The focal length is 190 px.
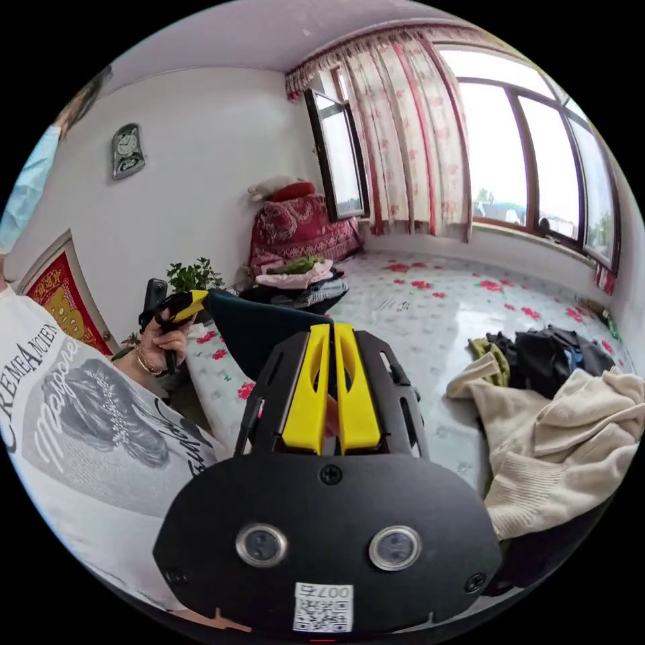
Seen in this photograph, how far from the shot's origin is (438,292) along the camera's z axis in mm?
1168

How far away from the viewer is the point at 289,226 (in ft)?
5.104

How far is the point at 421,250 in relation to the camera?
1.775 m

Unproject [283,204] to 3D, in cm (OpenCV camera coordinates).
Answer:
(-36.9, -114.6, 151.2)

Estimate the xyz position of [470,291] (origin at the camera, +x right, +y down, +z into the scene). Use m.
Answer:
(1.075, -0.273, 1.124)

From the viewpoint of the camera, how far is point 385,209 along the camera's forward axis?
1.751 metres

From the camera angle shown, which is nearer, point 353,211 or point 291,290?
point 291,290

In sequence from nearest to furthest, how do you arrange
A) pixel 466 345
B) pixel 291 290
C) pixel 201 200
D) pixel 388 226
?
1. pixel 466 345
2. pixel 291 290
3. pixel 201 200
4. pixel 388 226

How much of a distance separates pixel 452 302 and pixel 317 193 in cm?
169.9

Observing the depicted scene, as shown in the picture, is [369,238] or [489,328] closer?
[489,328]

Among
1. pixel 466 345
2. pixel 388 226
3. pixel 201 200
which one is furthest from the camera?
pixel 388 226

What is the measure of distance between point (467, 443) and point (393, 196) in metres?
2.130

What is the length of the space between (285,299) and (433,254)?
1635mm

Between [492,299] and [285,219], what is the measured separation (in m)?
1.786

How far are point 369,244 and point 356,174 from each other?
933 millimetres

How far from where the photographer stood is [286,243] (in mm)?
1642

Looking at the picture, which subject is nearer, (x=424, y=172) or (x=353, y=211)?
(x=424, y=172)

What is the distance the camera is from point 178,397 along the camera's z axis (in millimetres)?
1473

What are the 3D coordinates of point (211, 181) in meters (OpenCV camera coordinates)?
(-1.094, -1.433, 1.309)

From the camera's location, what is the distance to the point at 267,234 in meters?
1.677

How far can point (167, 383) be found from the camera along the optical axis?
1443mm

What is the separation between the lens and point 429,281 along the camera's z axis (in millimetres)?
1335

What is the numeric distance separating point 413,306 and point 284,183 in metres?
1.757
